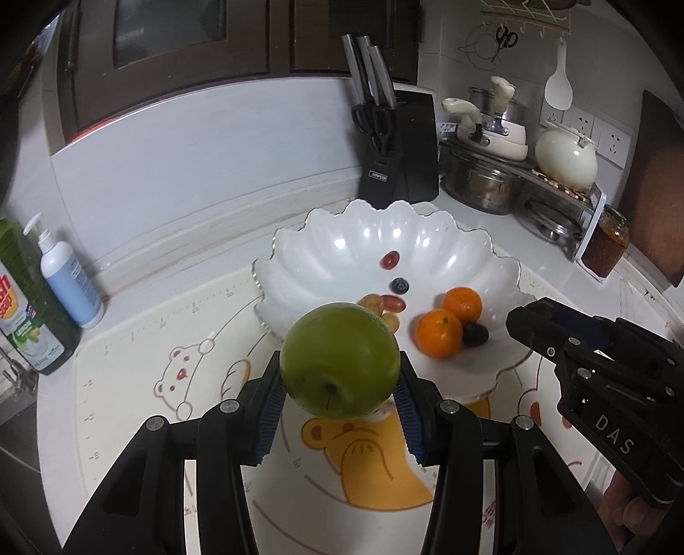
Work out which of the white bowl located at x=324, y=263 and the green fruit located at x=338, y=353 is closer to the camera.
The green fruit.
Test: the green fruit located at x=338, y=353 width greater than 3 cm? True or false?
True.
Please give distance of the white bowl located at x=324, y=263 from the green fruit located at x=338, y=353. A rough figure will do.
25 cm.
